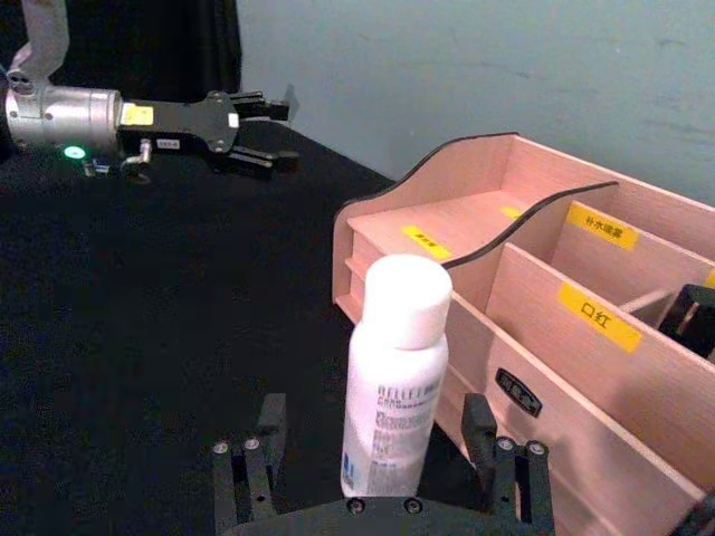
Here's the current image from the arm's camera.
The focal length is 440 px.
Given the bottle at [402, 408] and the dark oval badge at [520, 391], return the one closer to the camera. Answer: bottle
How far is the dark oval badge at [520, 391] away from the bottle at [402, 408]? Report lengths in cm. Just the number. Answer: 7.6
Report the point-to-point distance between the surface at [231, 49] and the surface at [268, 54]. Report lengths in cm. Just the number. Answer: 12.5
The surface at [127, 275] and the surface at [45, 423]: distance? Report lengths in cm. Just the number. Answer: 16.8
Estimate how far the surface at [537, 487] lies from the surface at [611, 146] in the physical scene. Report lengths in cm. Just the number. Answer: 38.1
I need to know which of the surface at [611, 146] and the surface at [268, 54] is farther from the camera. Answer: surface at [268, 54]
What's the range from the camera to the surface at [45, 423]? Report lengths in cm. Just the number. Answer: 27.5
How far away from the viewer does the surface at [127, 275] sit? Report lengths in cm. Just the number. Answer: 41.4
